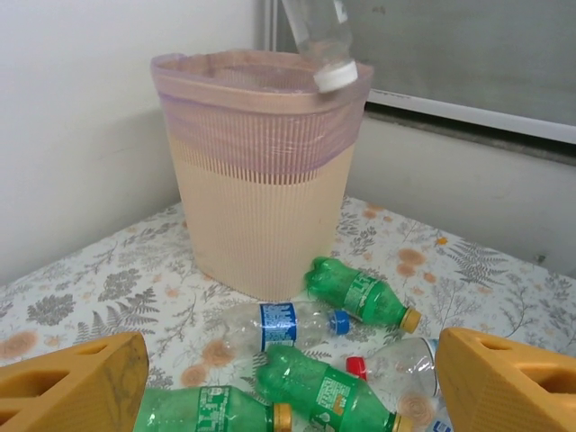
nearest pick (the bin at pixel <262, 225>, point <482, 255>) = bin at pixel <262, 225>
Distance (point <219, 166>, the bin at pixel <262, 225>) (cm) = 9
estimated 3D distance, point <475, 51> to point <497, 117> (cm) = 13
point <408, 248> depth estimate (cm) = 64
